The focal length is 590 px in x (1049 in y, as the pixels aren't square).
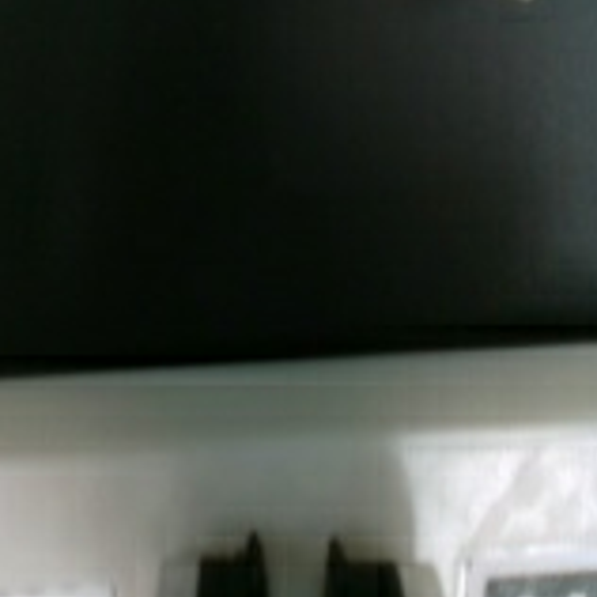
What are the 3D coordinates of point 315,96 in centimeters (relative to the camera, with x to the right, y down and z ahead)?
(0.3, -1.8, 9.6)

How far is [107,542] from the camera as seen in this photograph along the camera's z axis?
0.077 metres

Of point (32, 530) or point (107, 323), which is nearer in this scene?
point (32, 530)

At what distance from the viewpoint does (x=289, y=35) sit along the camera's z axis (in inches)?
3.67

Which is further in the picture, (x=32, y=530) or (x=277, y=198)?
(x=277, y=198)

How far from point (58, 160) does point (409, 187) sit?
57 millimetres

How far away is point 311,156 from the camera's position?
97 mm

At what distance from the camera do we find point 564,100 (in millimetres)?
101

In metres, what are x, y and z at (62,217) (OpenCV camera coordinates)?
(-0.038, -0.007, 0.094)

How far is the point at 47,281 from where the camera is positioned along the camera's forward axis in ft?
0.314

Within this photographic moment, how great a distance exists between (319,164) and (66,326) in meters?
0.045

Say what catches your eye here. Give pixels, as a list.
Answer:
- panel (251, 459)

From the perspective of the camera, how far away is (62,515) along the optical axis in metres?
0.076

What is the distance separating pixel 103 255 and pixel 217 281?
0.019 metres

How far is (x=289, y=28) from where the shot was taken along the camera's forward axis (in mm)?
93

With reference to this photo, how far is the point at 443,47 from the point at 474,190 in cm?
1.5

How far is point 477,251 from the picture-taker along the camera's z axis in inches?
4.10
